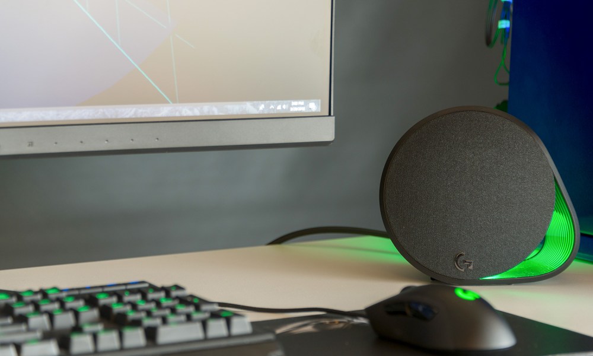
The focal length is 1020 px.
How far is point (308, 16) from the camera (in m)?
1.01
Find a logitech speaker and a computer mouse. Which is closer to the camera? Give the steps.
Logitech speaker: at (478, 200), depth ~ 94.1 cm
Computer mouse: at (440, 320), depth ~ 74.1 cm
Comparison: 74.1 < 94.1
Answer: computer mouse
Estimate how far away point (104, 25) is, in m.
0.92
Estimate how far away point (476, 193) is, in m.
0.94
